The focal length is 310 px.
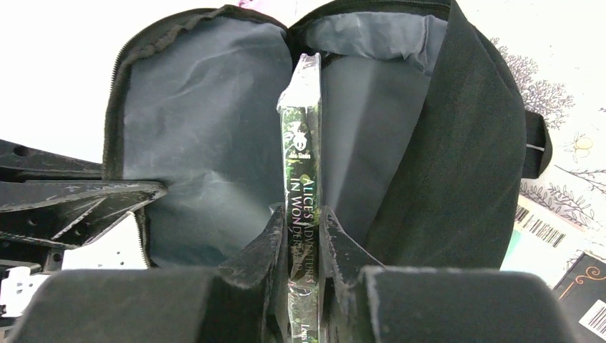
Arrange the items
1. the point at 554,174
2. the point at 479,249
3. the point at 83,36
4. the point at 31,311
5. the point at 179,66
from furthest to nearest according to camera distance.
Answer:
the point at 83,36
the point at 554,174
the point at 179,66
the point at 479,249
the point at 31,311

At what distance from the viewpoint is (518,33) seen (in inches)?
11.19

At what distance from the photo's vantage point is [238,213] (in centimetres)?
24.8

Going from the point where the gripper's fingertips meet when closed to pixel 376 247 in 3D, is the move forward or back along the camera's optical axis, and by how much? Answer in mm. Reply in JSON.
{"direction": "forward", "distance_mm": 43}

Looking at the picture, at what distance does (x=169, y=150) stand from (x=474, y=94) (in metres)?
0.205

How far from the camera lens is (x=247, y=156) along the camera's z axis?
250 millimetres

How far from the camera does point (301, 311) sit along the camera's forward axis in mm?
135

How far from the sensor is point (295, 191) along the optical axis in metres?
0.114

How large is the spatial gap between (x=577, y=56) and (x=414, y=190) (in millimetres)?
201

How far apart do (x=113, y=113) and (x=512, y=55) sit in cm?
34.0

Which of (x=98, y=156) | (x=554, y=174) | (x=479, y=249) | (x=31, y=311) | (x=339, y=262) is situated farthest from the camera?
(x=98, y=156)

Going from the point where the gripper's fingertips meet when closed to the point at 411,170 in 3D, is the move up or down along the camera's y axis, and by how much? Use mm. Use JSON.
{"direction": "up", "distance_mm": 21}

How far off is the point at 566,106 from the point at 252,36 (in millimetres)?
270

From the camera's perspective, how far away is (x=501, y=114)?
194mm

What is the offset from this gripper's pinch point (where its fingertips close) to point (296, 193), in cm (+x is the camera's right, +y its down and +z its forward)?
(-0.3, -1.2, -3.5)

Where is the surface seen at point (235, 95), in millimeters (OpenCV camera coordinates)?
(-56, -63, 244)

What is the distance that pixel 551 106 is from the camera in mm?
263

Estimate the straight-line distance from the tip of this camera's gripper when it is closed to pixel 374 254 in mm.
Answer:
69

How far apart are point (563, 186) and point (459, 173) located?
0.433 ft

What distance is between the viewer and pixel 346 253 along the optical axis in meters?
0.088

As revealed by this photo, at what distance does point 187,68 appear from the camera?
0.233 metres

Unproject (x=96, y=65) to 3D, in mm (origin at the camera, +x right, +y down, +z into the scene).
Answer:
(-395, -207, 578)

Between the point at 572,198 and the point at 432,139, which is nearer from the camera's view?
the point at 432,139

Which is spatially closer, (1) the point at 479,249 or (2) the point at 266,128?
(1) the point at 479,249

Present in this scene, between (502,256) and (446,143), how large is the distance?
9.6cm

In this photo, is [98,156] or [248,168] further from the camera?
[98,156]

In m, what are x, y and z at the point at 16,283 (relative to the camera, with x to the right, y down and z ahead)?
(-0.400, 0.150, 0.424)
